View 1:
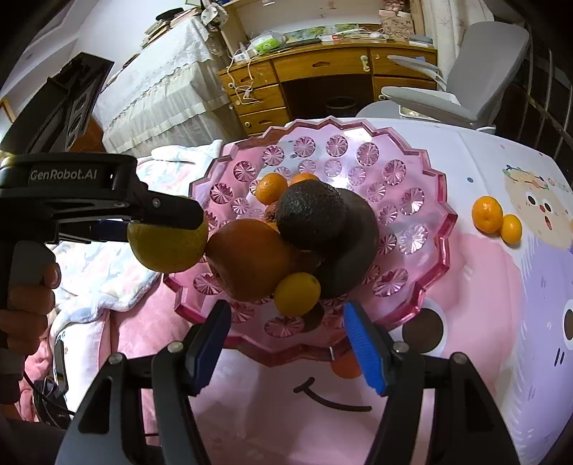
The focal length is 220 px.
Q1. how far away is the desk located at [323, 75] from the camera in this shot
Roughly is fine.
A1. 33 inches

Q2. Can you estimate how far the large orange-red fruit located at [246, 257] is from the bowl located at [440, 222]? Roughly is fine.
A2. 6 inches

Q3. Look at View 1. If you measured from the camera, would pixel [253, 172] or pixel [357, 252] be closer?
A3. Pixel [357, 252]

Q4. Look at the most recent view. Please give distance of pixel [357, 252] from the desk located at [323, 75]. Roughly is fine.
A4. 44 inches

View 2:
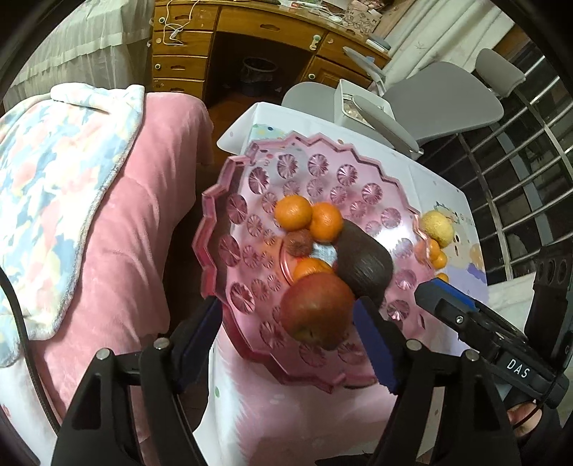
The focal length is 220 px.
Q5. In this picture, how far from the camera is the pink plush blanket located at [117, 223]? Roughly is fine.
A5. 12 inches

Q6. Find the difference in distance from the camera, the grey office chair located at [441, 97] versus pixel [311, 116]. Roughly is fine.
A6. 5 inches

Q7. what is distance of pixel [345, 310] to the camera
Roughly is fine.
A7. 7 inches

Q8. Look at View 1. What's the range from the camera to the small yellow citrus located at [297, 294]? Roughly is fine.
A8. 6 inches

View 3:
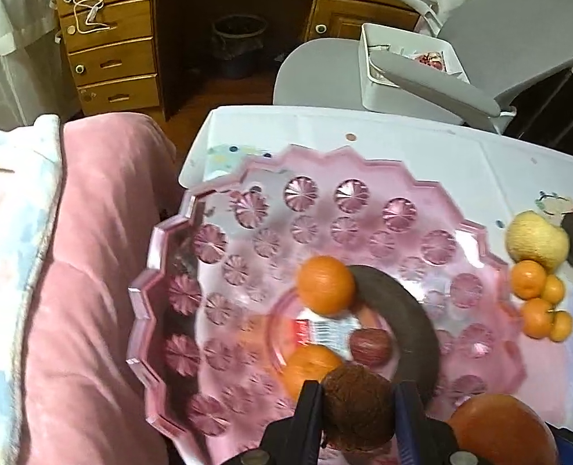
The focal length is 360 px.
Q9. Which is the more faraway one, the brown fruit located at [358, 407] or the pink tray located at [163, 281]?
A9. The pink tray

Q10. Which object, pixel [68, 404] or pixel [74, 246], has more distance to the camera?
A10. Pixel [74, 246]

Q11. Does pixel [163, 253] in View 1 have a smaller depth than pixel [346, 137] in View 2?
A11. Yep

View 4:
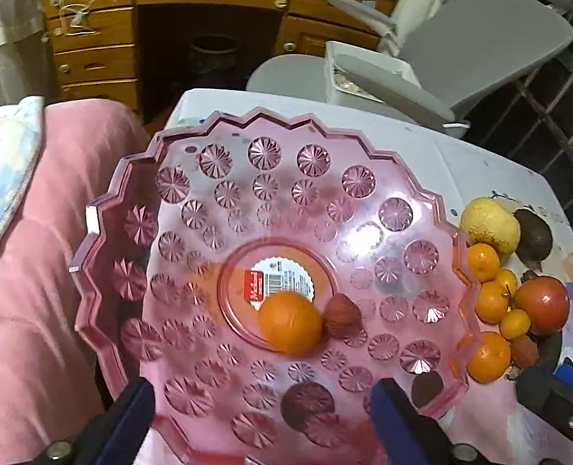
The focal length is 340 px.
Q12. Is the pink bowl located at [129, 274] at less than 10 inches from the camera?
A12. Yep

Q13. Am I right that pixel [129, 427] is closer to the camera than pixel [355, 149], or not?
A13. Yep

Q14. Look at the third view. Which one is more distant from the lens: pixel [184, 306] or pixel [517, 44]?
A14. Pixel [517, 44]

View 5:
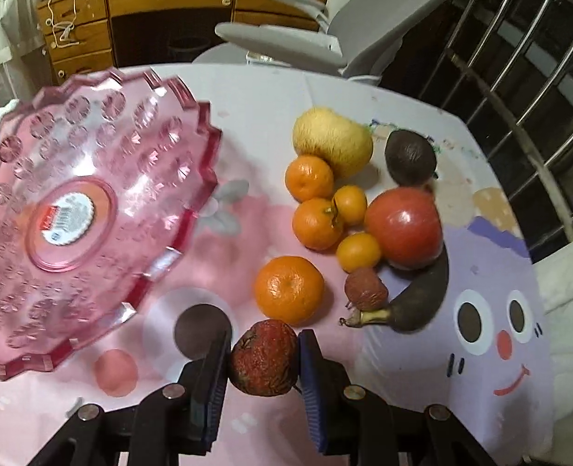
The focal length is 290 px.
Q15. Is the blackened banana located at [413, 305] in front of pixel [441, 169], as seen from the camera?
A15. Yep

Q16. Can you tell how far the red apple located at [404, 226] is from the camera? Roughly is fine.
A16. 8 inches

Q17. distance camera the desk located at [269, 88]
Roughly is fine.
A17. 14 inches

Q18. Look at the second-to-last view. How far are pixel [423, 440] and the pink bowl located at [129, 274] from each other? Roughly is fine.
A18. 8 inches

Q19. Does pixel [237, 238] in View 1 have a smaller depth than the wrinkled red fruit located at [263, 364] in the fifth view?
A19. Nope

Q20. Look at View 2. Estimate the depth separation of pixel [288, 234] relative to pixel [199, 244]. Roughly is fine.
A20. 3 inches

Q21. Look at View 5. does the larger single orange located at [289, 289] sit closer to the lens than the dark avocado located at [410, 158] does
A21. Yep

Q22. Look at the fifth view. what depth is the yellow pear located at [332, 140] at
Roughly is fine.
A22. 9 inches

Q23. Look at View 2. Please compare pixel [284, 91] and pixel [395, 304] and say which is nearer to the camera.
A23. Pixel [395, 304]

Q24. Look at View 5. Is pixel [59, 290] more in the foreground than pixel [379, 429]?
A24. Nope

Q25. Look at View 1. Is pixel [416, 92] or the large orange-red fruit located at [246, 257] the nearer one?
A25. The large orange-red fruit located at [246, 257]

